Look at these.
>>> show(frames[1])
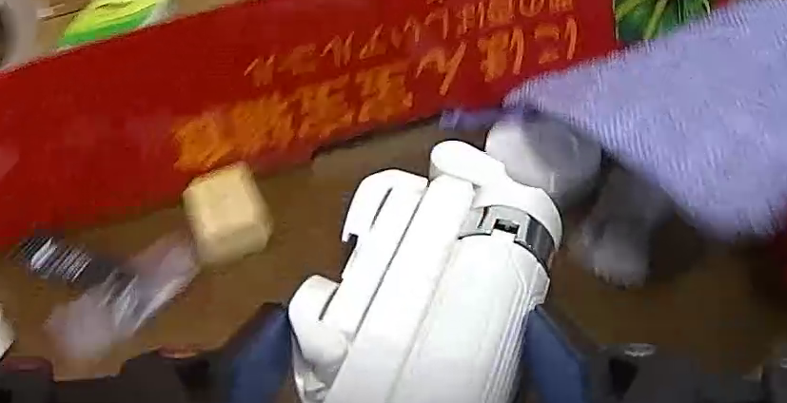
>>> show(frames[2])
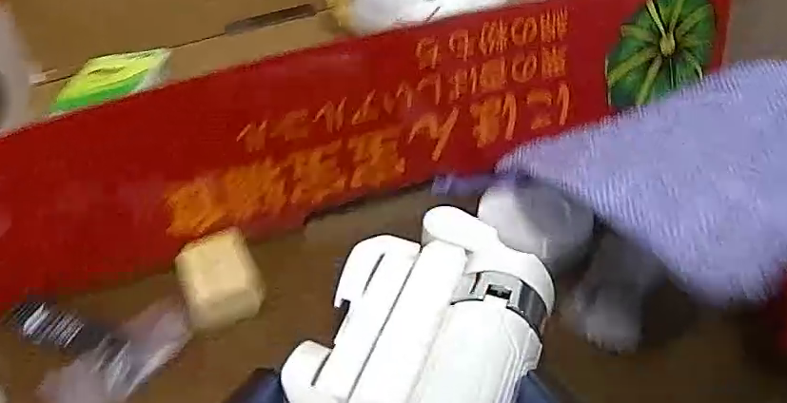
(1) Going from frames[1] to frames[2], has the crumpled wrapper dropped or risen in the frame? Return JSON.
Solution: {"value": "dropped"}
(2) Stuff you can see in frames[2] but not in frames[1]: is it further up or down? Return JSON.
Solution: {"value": "up"}
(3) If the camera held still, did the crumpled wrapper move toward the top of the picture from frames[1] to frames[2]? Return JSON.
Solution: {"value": "no"}
